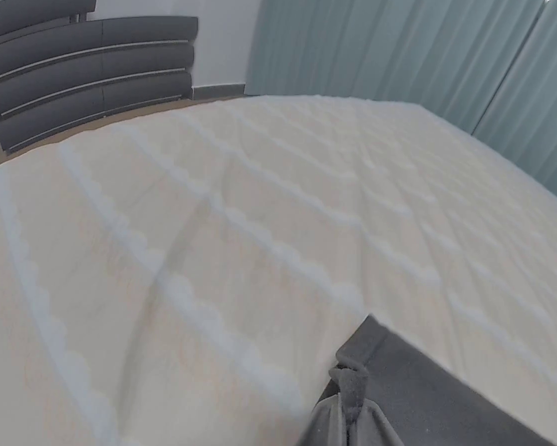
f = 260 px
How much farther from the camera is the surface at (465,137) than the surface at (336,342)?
Roughly 67.3 centimetres.
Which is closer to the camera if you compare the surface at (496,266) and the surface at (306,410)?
The surface at (306,410) is closer to the camera.
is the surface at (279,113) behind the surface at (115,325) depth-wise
Yes.
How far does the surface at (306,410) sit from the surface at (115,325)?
Looks like 11.4 centimetres.
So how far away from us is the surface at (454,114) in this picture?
Roughly 117.0 centimetres.
